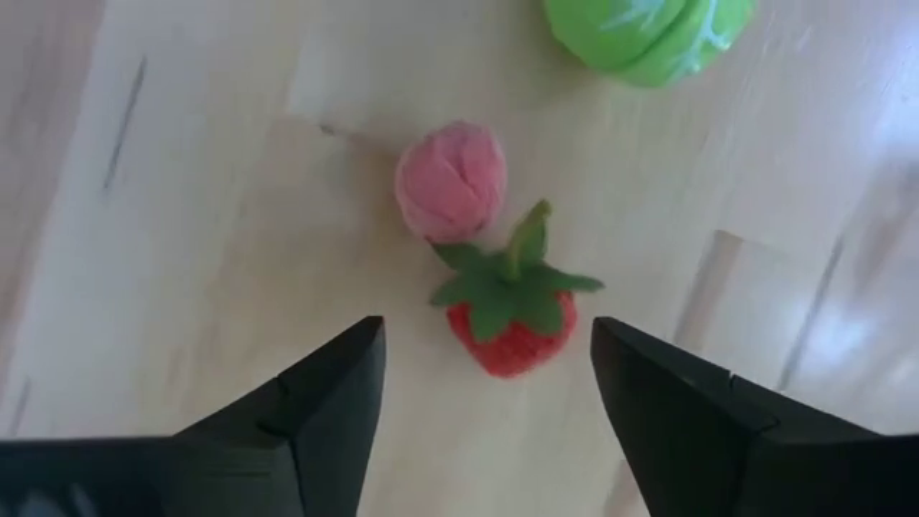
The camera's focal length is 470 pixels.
Where along the depth axis is the pink ball at (451, 181), counting from the camera, in meters?
Answer: 0.106 m.
width of the pink ball at (451, 181), in meters?
Answer: 0.027 m.
Determine the distance from the red strawberry at (511, 319) to the pink ball at (451, 181). Give it in meters.
Answer: 0.038 m.
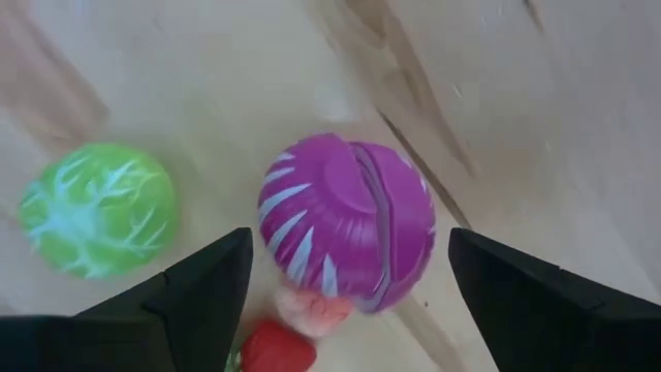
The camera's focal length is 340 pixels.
Where along the depth axis is the purple ball at (346, 219), counting from the camera, in meters?
Answer: 0.090 m.
width of the purple ball at (346, 219), in meters?
Answer: 0.053 m.
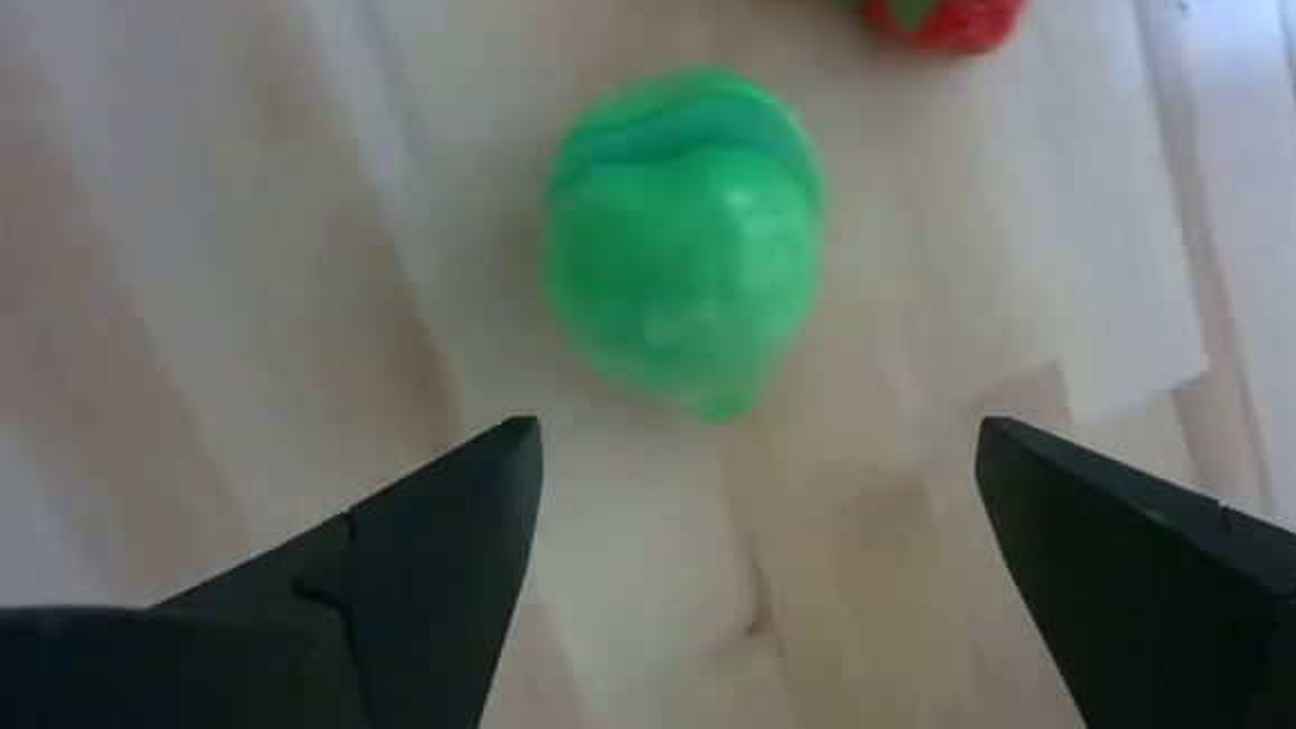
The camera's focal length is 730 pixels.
Where along the depth axis is the green pepper at (679, 242), counting from the camera, in meters?
Answer: 0.108 m.
width of the green pepper at (679, 242), in meters?
Answer: 0.047 m.
